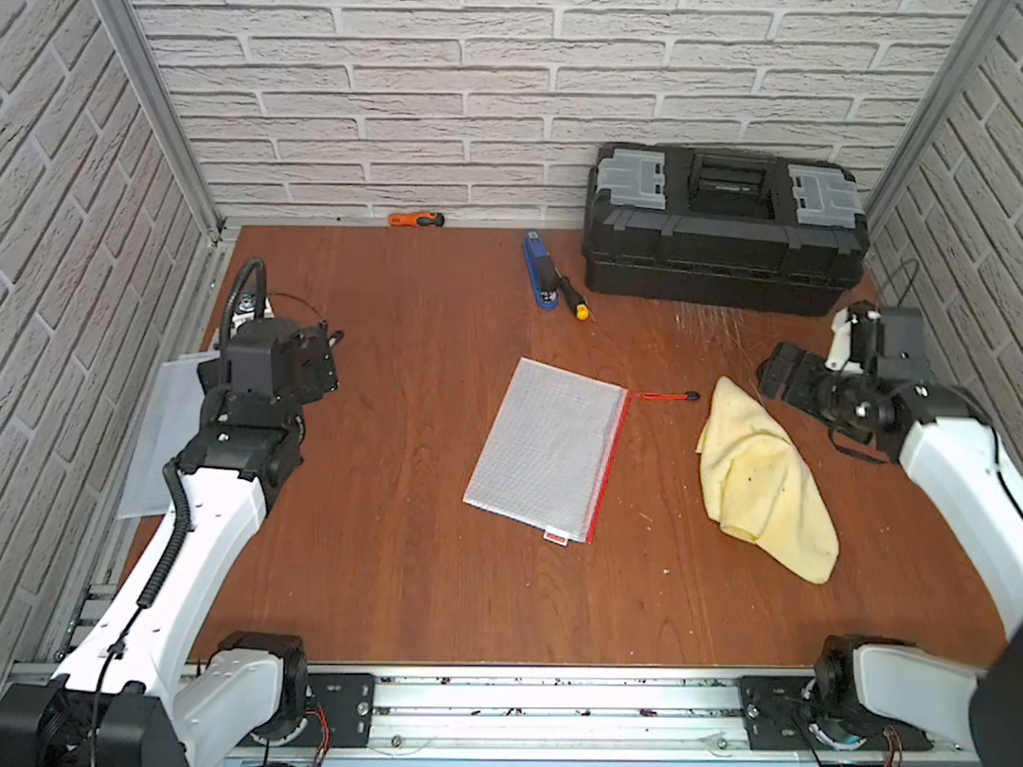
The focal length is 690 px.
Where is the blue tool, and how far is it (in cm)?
(545, 279), 108.9 cm
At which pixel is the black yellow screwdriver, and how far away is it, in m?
(572, 296), 1.114 m
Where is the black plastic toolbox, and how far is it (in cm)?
(712, 233), 99.6 cm
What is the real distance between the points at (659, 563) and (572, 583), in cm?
11.4
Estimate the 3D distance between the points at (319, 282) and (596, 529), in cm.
60.1
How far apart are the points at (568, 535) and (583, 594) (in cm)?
7.1
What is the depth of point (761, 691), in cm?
76.8
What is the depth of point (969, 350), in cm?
99.7
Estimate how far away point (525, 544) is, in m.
0.878
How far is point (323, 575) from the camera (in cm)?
85.1
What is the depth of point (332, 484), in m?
0.925
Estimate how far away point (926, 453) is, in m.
0.561
